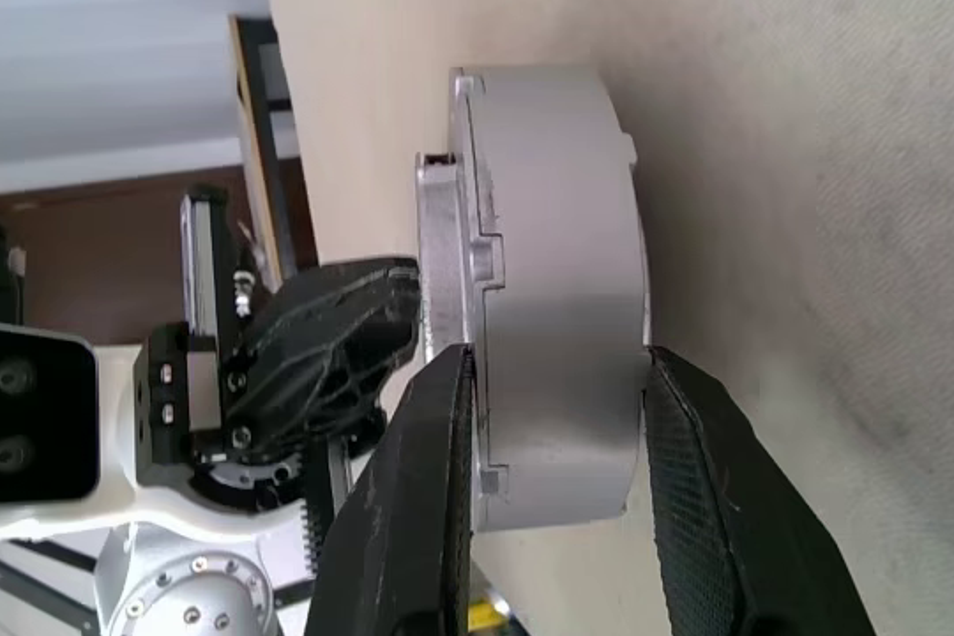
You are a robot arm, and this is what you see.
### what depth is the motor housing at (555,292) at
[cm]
9.1 cm.

